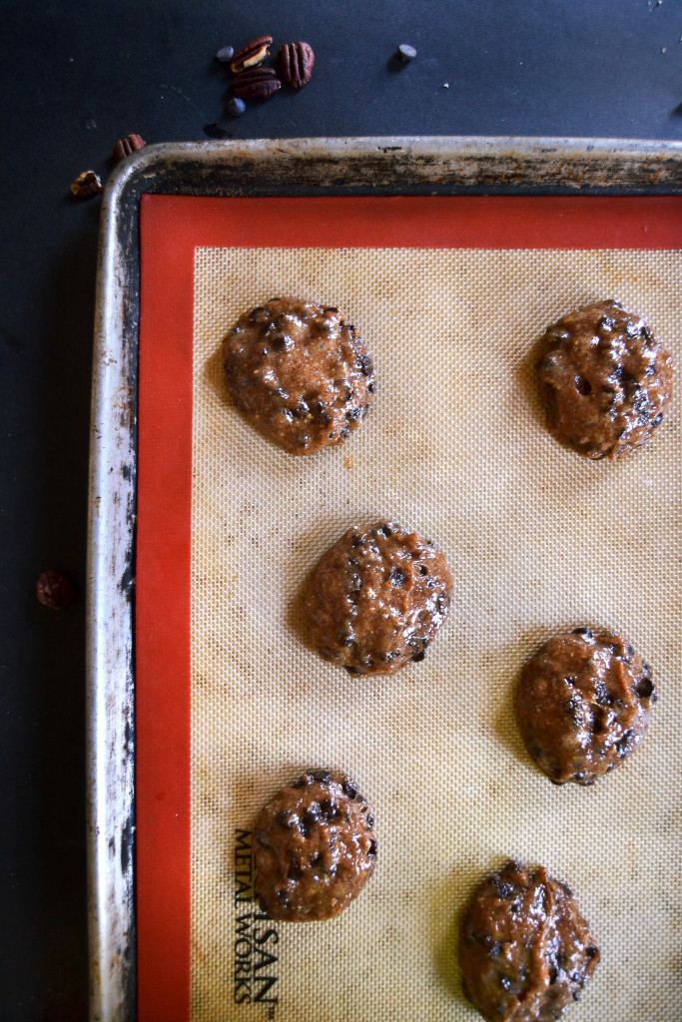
Give me the width of the cookie dough ball seen at (299,374), please. I need it in cm. Just the number.
=> 5.9
Before I do anything, I need to know how wide the chocolate chip cookie dough scoop seen at (603,380) is. I need it in cm. Just the number.
=> 5.0
The chocolate chip cookie dough scoop seen at (603,380) is how far from the camera in cm? Just the number.
=> 27.1
